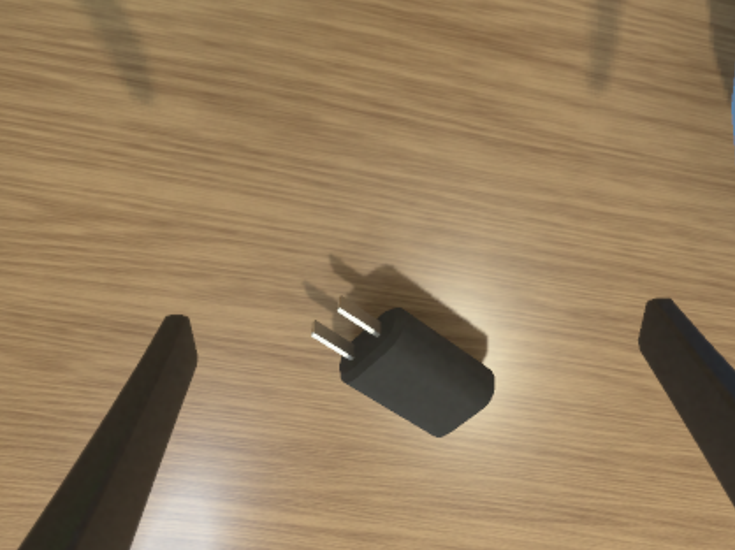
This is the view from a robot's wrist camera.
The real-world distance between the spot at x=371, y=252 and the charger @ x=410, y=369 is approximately 4 cm.
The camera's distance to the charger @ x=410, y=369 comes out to 19 cm.
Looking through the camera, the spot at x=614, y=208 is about 18 cm away.
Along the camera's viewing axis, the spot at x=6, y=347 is 21 cm out.
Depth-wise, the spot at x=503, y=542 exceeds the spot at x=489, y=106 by 11 cm.
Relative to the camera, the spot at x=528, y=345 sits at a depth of 21 cm.
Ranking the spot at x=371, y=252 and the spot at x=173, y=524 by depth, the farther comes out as the spot at x=173, y=524.
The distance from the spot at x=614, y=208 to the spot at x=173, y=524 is 22 cm.
